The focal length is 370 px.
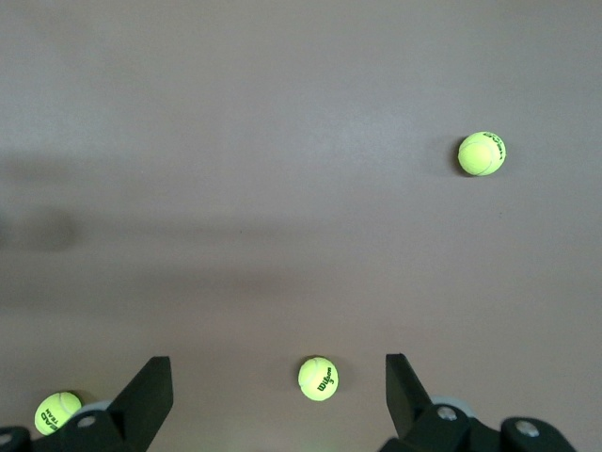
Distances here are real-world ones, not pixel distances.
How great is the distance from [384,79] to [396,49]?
0.049 m

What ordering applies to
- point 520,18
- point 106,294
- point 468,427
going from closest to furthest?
point 468,427, point 520,18, point 106,294

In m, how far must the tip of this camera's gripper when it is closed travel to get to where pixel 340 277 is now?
0.466

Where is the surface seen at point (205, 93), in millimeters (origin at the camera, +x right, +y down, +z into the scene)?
(-157, -214, 582)

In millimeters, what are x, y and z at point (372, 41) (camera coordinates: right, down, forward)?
(107, -290, 566)

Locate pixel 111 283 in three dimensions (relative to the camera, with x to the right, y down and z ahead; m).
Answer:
(-0.335, 0.098, 0.631)

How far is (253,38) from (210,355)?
21.22 inches

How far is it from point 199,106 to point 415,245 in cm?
42.1

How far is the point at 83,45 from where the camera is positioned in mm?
573

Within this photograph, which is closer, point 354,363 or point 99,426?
point 99,426

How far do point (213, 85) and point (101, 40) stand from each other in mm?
191

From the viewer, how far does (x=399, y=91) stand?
0.576 metres

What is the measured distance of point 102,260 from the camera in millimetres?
625

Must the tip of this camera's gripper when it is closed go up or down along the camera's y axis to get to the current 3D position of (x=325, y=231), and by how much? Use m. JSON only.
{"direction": "up", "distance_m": 0.054}

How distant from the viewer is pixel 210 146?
59.4 centimetres

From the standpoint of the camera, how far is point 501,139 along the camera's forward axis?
1.919 feet

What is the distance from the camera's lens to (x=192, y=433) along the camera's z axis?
26.47 inches

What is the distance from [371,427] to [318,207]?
0.416 metres

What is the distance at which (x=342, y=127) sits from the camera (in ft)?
1.923

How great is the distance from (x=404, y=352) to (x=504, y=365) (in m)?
0.180

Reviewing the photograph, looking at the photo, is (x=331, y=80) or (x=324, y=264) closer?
(x=331, y=80)

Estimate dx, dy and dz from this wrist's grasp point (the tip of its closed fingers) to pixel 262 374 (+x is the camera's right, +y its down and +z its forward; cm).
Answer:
(-6.2, 20.4, 48.8)

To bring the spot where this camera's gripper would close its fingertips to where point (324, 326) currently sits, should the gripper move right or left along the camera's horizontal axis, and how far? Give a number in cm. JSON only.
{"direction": "right", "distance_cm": 4.7}

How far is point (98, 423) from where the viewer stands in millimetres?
102

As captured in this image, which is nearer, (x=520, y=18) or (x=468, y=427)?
(x=468, y=427)

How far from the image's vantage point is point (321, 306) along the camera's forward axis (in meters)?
0.631

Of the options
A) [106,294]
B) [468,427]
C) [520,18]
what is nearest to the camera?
[468,427]
